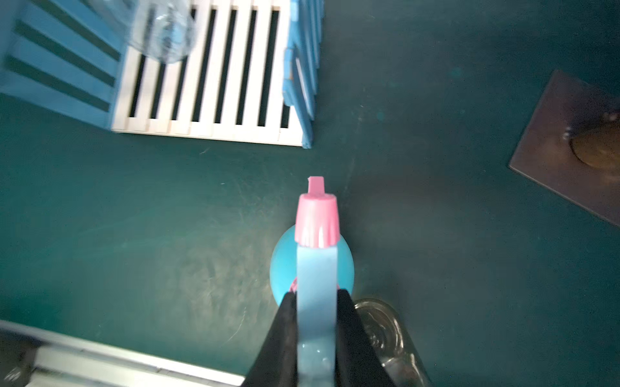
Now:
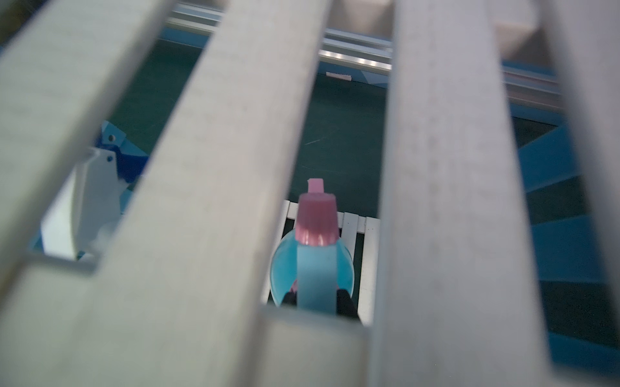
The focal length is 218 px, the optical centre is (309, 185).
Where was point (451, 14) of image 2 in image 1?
out of view
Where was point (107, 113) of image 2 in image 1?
out of view
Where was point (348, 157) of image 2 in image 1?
out of view
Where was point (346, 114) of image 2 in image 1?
out of view
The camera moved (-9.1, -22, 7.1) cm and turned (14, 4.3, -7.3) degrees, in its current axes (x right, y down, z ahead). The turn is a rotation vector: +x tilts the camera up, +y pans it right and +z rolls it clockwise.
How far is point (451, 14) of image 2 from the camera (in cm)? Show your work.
Same point in image 1: out of view, so can't triangulate
Estimated depth ≈ 4.7 cm
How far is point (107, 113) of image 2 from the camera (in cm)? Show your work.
Same point in image 1: out of view, so can't triangulate
Estimated depth ≈ 4.2 cm
